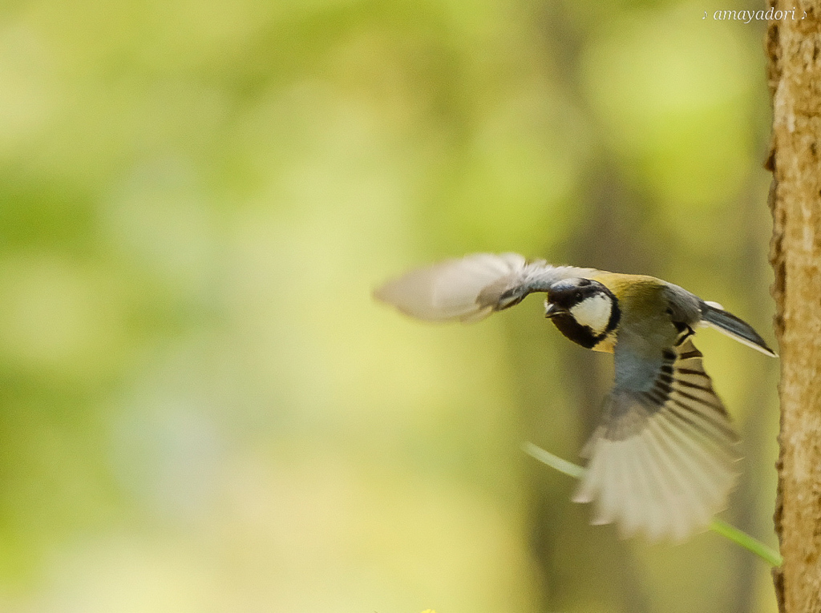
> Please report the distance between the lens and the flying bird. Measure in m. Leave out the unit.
0.356
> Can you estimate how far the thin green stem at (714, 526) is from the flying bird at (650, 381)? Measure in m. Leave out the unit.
0.100
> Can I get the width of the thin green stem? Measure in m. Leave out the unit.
0.004
